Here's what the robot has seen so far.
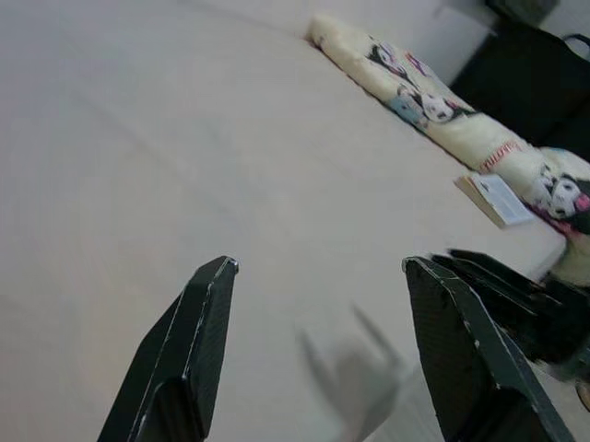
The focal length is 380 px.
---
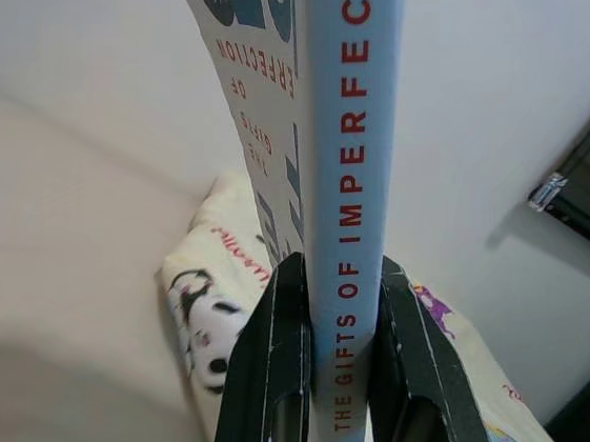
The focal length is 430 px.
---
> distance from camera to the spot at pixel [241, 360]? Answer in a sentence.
The distance between the lens and the spot at pixel [241, 360] is 6.9 centimeters.
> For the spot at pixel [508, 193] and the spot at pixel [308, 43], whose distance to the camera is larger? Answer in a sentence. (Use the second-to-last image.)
Of the pair the spot at pixel [508, 193] and the spot at pixel [308, 43], the one farther out is the spot at pixel [308, 43].
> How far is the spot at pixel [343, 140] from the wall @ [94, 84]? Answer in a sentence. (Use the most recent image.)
Measured in 3D, the distance from the spot at pixel [343, 140] to the wall @ [94, 84] is 88.8 centimeters.
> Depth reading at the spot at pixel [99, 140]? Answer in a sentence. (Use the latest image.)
From the lens, the spot at pixel [99, 140] is about 84.3 centimeters away.
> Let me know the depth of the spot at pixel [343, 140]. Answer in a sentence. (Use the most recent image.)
From the look of it, the spot at pixel [343, 140] is 6.1 centimeters from the camera.
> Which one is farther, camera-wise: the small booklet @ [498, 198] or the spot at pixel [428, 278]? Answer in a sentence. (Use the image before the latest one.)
For the small booklet @ [498, 198] versus the spot at pixel [428, 278], the deeper object is the small booklet @ [498, 198].
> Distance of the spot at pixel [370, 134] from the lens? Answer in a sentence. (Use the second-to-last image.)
The z-distance from the camera to the spot at pixel [370, 134] is 80.4 centimeters.
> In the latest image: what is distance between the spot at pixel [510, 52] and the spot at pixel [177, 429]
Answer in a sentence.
Between the spot at pixel [510, 52] and the spot at pixel [177, 429], the distance is 88.7 centimeters.
